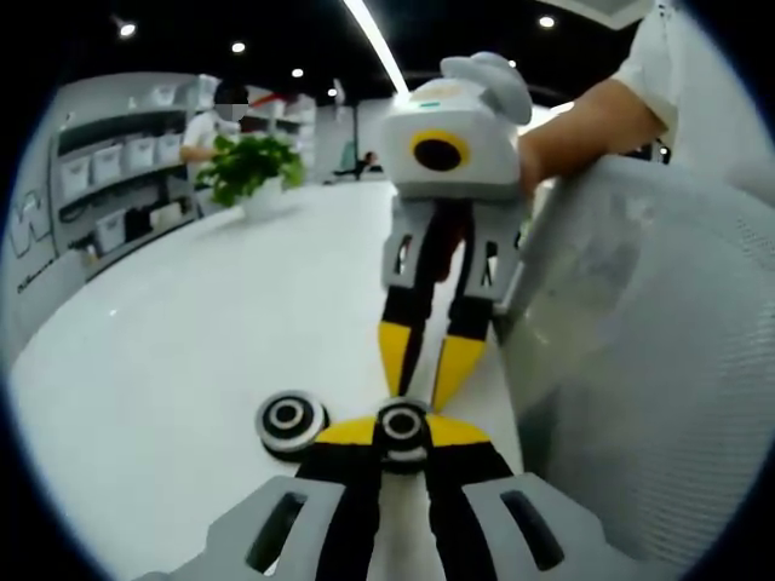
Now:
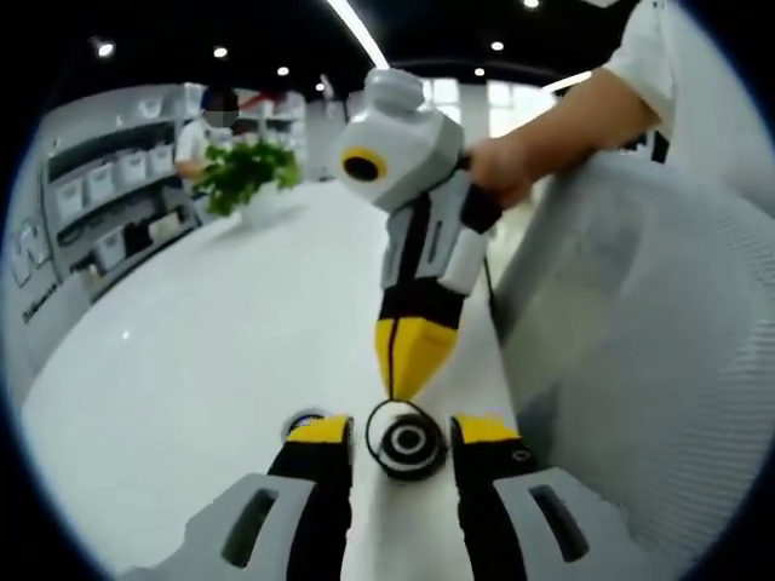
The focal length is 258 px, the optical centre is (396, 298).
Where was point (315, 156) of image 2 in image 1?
[321, 160]
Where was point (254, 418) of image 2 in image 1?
[233, 402]
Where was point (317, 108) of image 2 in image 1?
[328, 112]
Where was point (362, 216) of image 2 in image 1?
[365, 218]
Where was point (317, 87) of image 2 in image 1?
[330, 92]
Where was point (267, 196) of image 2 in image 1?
[270, 192]
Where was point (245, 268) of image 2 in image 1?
[241, 258]
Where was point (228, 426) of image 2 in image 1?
[204, 409]
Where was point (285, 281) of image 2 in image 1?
[280, 272]
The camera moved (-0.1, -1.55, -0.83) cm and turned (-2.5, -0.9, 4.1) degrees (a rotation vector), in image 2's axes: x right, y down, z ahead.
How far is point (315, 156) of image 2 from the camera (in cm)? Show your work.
Match in image 1: (321, 160)
Lens distortion: too large to triangulate
Depth by eye ≈ 429.2 cm
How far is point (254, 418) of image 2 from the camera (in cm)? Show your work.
Match in image 1: (233, 402)
Lens distortion: too large to triangulate
Depth by eye ≈ 16.4 cm
